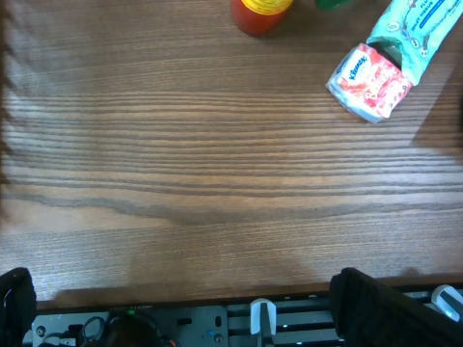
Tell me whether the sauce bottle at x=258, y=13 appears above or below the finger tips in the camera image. Above.
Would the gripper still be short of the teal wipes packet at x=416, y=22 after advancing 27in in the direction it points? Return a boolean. False
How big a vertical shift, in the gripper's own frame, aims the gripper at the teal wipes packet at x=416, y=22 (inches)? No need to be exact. Up: 3in.
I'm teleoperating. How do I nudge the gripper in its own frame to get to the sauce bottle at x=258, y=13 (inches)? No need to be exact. Right: 3in, up: 3in and forward: 11in.
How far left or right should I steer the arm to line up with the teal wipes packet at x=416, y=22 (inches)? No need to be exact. Right: 10in.
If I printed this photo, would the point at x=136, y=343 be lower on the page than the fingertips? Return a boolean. True.
